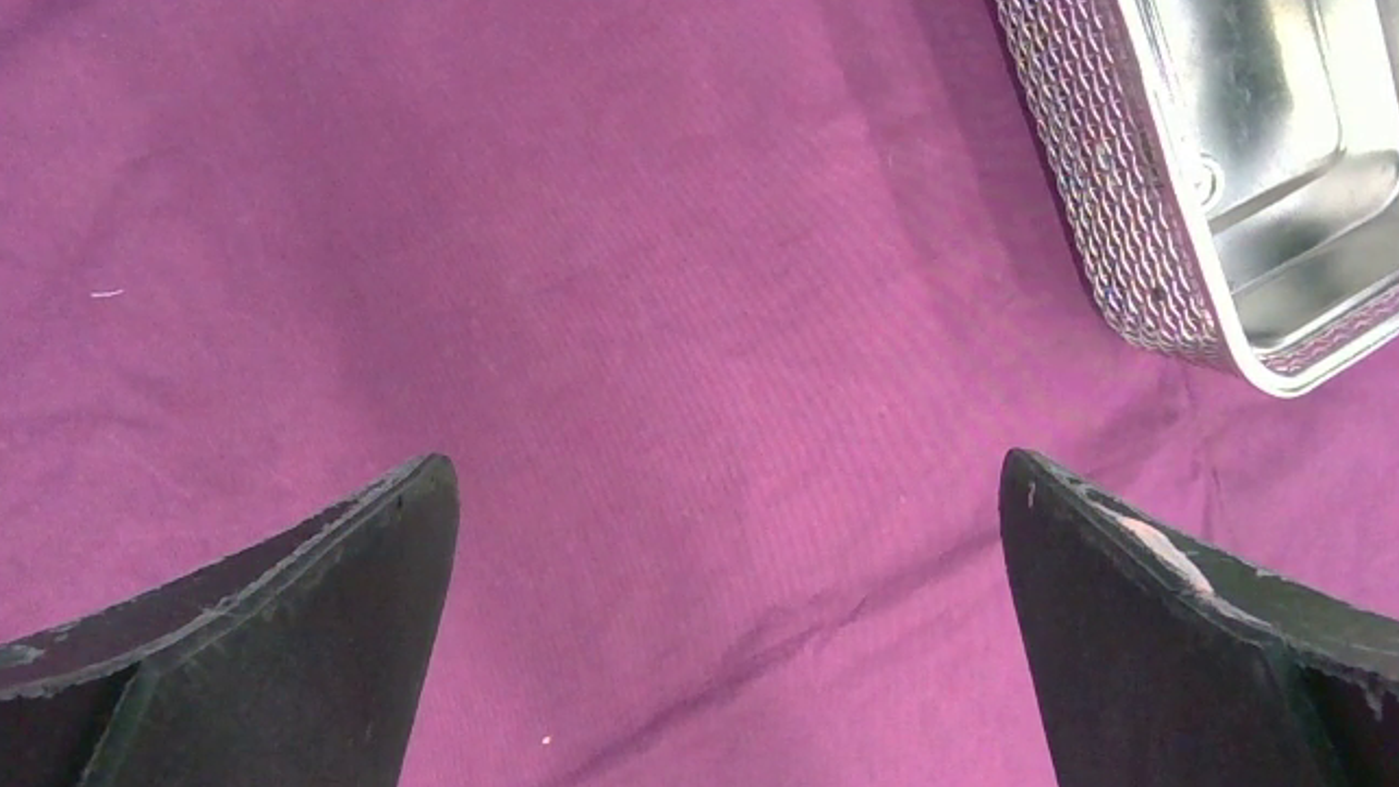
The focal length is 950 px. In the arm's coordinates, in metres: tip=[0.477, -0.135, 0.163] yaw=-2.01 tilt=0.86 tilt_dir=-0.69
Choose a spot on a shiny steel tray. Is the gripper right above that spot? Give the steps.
Shiny steel tray: pixel (1341, 116)
Spot straight below the gripper: (598, 387)
Gap right in the picture ≈ 0.285 m
Gap up in the picture ≈ 0.094 m
Picture right, in the arm's axes = (cos(yaw), sin(yaw)) = (cos(-2.01), sin(-2.01)) = (-0.425, -0.905)
Picture up, in the arm's axes = (-sin(yaw), cos(yaw)) = (0.905, -0.425)
Move = gap right × picture right + gap up × picture up = 0.285 × (-0.425, -0.905) + 0.094 × (0.905, -0.425) = (-0.036, -0.298) m
New position = tip + move = (0.477, -0.135) + (-0.036, -0.298) = (0.441, -0.433) m
Distance to move = √((-0.036)² + (-0.298)²) = 0.300 m
Lined up (within 0.02 m)? 0.300 ≥ 0.02, so no
